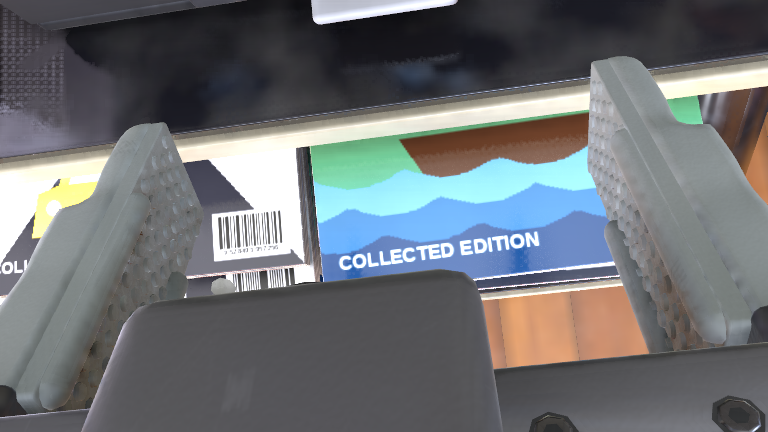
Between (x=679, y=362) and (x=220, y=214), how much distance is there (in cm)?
28.0

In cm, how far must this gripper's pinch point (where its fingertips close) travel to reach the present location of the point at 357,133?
11.0

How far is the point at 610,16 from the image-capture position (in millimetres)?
243

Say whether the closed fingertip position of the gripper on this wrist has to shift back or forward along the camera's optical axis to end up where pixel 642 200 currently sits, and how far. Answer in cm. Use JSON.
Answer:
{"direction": "back", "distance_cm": 4.8}

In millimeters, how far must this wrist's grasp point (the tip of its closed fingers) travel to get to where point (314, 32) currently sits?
115

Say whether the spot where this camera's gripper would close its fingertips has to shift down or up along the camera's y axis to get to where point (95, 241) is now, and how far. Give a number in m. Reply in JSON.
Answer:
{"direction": "down", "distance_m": 0.022}

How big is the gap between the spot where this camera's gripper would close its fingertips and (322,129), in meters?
0.105

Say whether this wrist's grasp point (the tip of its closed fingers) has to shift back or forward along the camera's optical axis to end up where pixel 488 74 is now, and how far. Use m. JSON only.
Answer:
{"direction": "forward", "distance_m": 0.088}

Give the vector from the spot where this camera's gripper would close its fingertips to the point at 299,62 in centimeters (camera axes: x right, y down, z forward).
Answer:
(-3.1, -4.1, 9.7)

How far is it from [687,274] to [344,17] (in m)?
0.163

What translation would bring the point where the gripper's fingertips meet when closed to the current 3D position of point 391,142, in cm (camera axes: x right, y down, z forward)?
(0.4, -1.5, 13.9)

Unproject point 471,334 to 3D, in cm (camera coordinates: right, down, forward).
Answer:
(0.7, 0.9, 5.1)

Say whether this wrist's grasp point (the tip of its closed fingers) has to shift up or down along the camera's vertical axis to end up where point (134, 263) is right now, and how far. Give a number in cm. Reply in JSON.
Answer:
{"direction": "down", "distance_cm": 2.6}

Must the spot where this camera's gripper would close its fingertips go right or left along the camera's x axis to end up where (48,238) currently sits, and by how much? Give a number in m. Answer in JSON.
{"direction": "left", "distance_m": 0.061}

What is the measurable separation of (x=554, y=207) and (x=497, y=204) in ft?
0.078

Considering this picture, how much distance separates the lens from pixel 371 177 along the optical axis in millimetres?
295

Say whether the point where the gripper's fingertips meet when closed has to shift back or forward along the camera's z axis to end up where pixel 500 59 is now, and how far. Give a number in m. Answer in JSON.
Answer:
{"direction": "forward", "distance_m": 0.088}

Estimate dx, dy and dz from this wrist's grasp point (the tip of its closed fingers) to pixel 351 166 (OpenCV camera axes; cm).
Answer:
(-1.4, -0.5, 13.9)

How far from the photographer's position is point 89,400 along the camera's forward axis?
0.109 m

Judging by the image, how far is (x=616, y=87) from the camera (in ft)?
0.438
